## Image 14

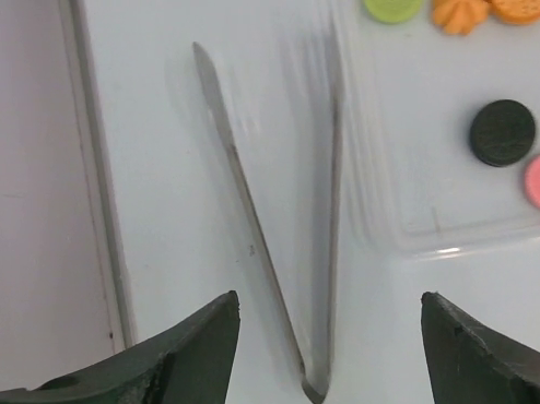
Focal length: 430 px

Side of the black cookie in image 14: right.
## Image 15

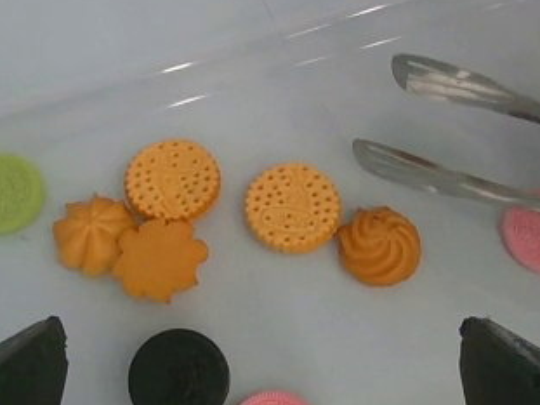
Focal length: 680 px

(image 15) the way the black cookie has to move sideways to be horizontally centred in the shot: right.
